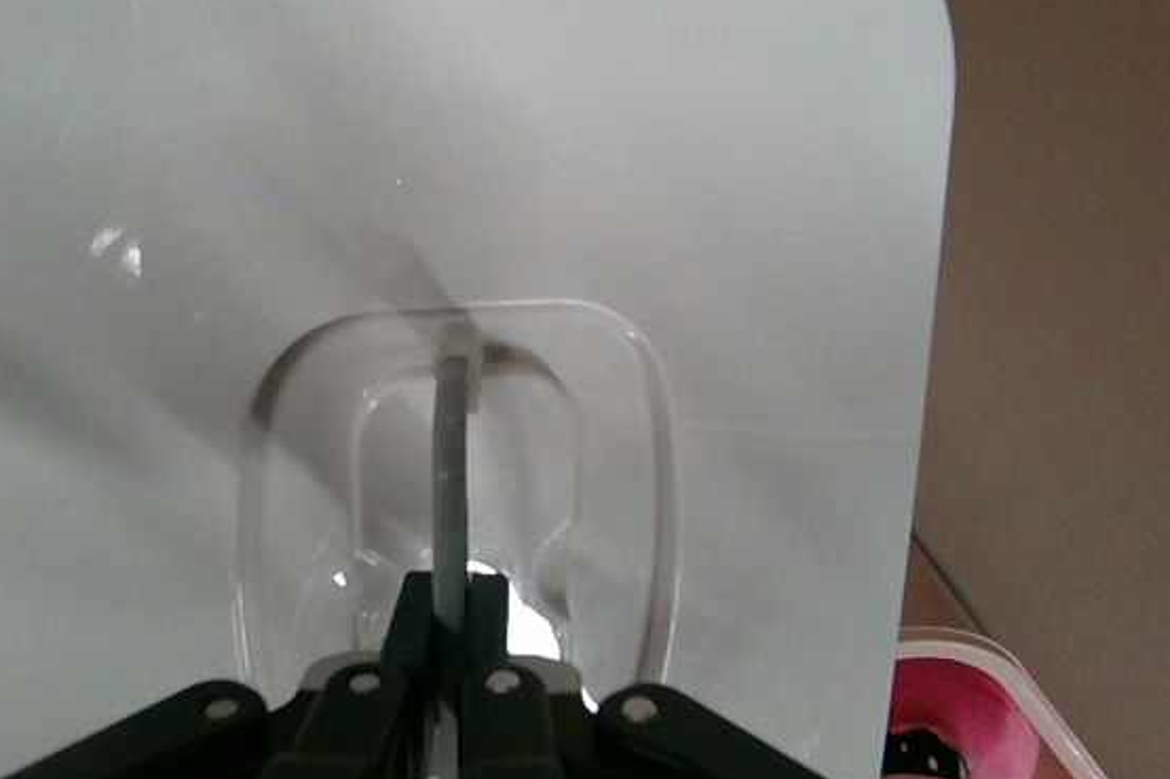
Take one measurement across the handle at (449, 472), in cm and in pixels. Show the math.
True size ≈ 5.2 cm
Edges: (448, 630), (451, 355)
Apparent size = √((451 - 448)² + (630 - 355)²) = 275 px
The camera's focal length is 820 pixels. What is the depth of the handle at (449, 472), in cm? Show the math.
Depth = focal length · true size / apparent size = 820 · 5.2 / 275 = 15.5 cm
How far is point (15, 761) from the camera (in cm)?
19.3
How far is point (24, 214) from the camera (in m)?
0.164
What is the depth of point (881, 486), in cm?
21.7
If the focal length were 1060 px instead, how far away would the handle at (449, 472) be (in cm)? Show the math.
Depth = focal length · true size / apparent size = 1060 · 5.2 / 275 = 20.0 cm
